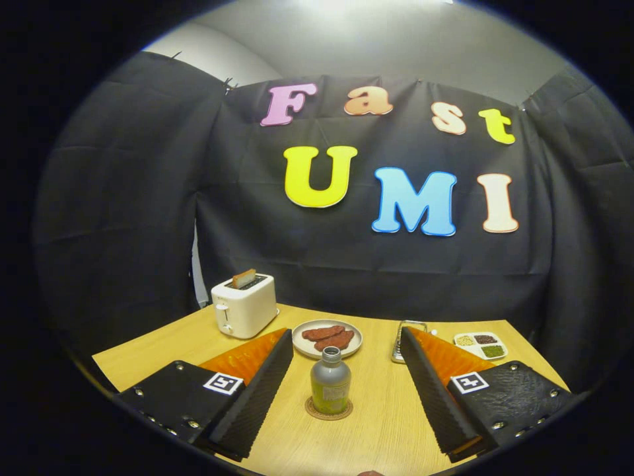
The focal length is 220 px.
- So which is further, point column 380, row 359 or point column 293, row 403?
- Point column 380, row 359 sits farther back.
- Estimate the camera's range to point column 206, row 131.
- I'd estimate 1055 mm.
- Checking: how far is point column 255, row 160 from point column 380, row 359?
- I'd say 1037 mm.
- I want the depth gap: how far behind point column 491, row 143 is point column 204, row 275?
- Roughly 535 mm.
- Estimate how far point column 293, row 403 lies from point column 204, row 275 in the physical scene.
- Estimated: 1024 mm.
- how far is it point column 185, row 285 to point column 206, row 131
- Around 1040 mm, point to point.
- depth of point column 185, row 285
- 1024 mm.
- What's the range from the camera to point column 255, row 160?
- The camera is 967 mm from point column 255, row 160.
